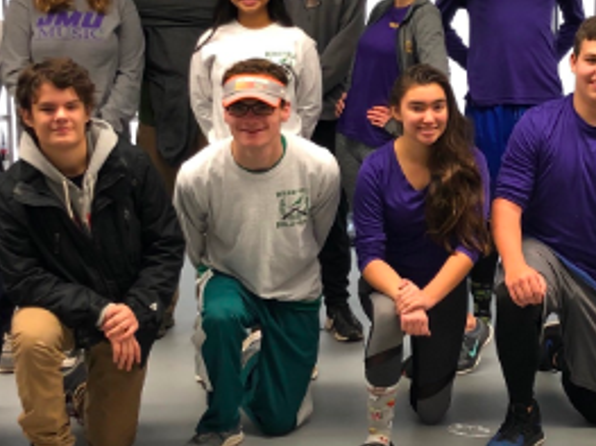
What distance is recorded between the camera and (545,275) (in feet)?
8.99

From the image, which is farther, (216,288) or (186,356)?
(186,356)

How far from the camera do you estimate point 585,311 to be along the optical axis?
9.01 feet

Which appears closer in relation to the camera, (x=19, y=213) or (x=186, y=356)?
(x=19, y=213)

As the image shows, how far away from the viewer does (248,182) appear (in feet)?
9.13

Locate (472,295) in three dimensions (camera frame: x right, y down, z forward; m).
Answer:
(0.63, 0.26, 3.80)

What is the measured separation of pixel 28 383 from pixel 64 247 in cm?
32

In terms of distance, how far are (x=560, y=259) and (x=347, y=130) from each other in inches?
39.8

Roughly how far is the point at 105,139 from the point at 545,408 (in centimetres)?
142

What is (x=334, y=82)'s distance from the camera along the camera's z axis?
3.63 meters

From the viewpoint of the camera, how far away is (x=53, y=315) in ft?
8.46

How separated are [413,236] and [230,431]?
0.70m

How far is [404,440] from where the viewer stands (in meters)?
2.83

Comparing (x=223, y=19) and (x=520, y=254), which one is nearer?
(x=520, y=254)

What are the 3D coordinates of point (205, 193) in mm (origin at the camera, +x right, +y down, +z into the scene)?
(-233, -76, 2803)

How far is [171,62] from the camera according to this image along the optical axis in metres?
3.71

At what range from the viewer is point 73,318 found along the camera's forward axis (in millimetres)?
2587

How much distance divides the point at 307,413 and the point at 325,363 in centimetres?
53

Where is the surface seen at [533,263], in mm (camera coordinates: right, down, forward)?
(619, 109, 2756)

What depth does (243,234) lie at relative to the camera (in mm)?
2813

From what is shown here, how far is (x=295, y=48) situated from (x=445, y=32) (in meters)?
0.63
